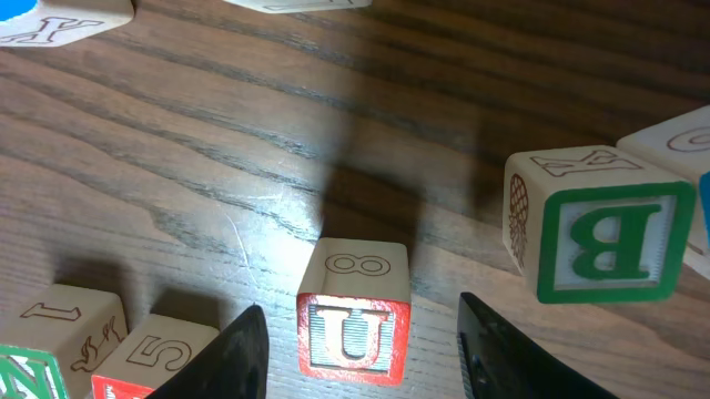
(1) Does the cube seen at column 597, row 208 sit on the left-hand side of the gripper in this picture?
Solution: nope
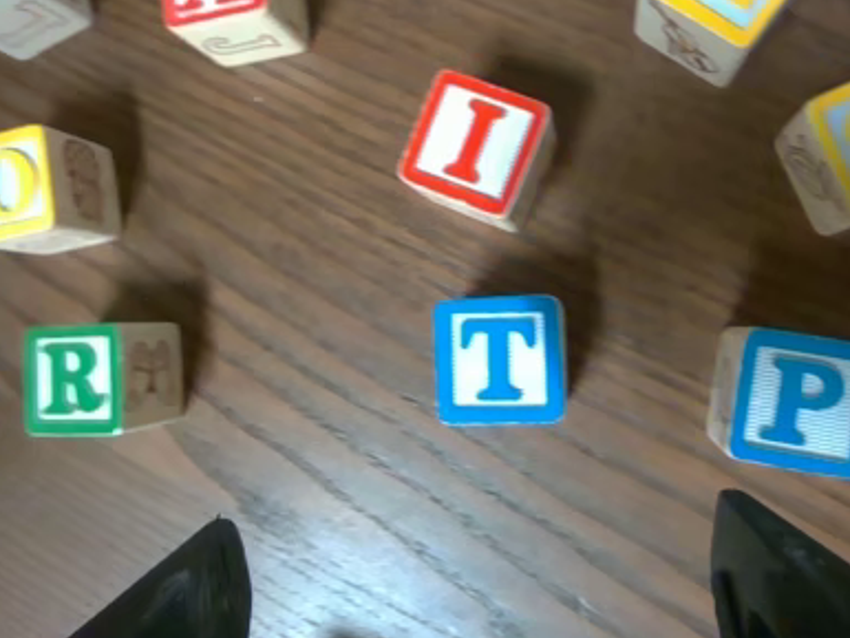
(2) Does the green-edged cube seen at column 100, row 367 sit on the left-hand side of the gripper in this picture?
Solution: yep
